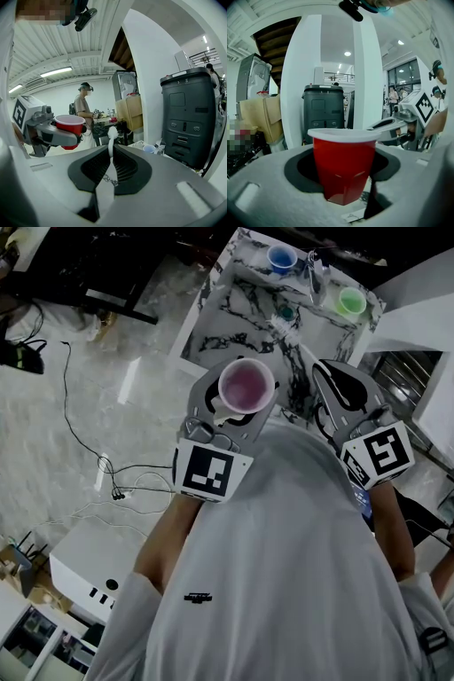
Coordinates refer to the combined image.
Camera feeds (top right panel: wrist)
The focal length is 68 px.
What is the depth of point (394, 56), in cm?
385.8
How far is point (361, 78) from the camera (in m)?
0.585
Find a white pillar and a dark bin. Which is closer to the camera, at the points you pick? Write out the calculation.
White pillar: at (305, 77), depth ≈ 112.0 cm
Dark bin: at (324, 112), depth ≈ 81.7 cm
Depths: 81.7 < 112.0
Closer to the camera: dark bin
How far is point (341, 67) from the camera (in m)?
4.726
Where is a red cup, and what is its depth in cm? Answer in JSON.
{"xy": [342, 164], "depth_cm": 6.3}
